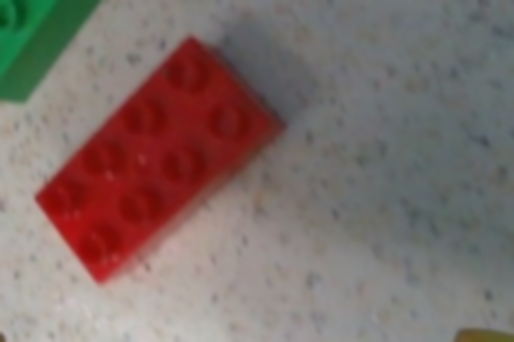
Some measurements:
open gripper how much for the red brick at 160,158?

Something like 31 mm.

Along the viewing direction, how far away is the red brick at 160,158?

About 150 mm from the camera.

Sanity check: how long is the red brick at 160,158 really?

I'd put the red brick at 160,158 at 64 mm.

